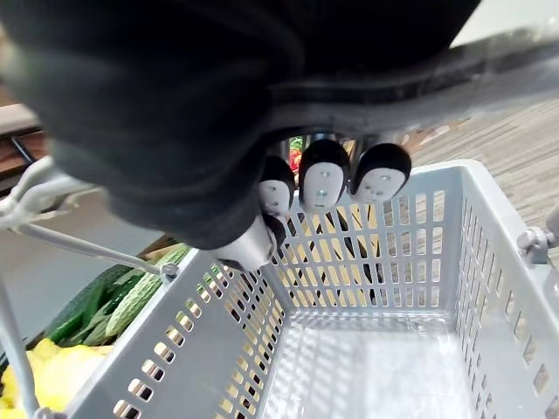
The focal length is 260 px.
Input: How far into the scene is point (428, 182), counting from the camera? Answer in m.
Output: 0.239m.
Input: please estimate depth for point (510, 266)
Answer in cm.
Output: Roughly 12.9cm.
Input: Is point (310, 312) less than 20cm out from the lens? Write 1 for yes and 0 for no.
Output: 0
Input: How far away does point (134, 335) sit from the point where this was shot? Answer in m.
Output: Depth: 0.190m.
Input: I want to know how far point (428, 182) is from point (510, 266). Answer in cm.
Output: They're about 12.7cm apart.
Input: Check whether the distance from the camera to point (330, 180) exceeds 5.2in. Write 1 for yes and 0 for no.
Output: 0
